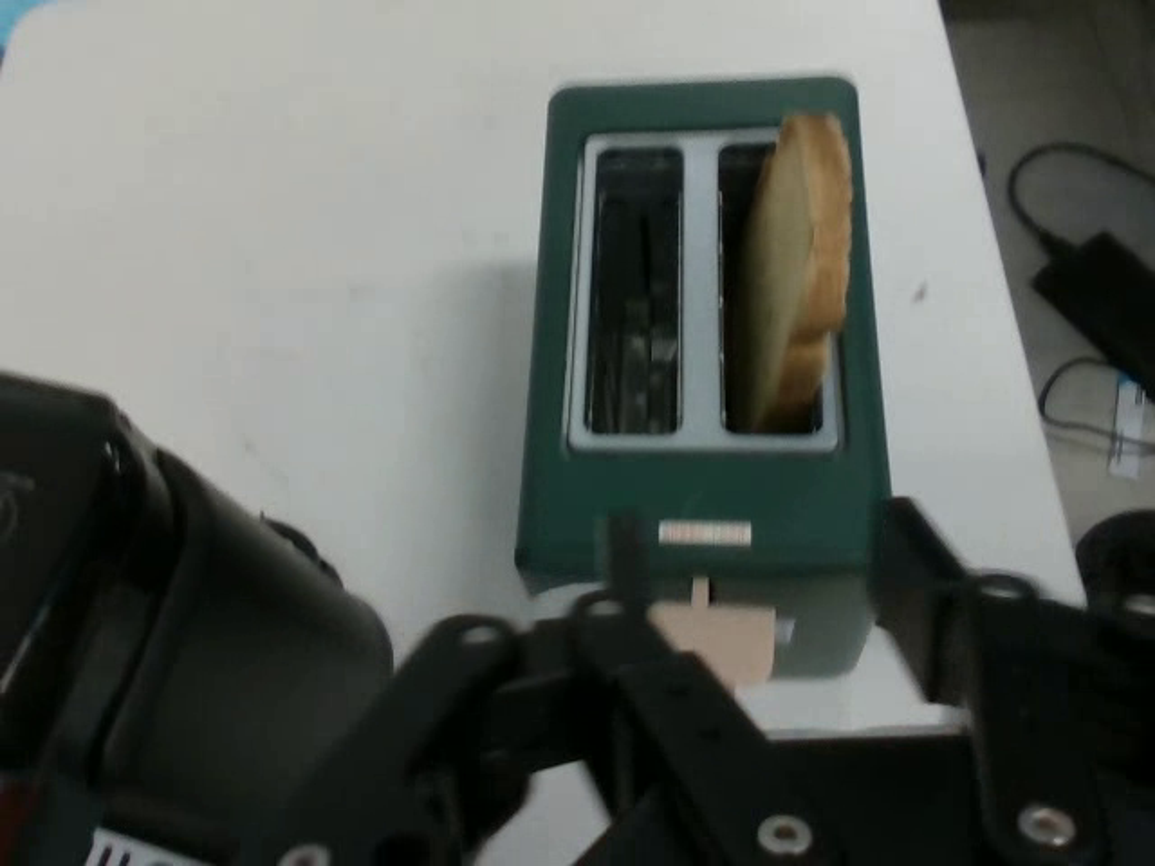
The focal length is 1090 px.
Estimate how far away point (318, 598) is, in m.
0.426
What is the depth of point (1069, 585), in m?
0.508
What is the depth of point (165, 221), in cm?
66.7
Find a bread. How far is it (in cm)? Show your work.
Location: (796, 244)
Edges: (782, 430), (806, 116)
Apparent size = √((806 − 782)² + (430 − 116)²) = 315 px
True size ≈ 11.1 cm
Depth = focal length × true size ÷ apparent size = 1090 × 11.1 ÷ 315 = 38.4 cm
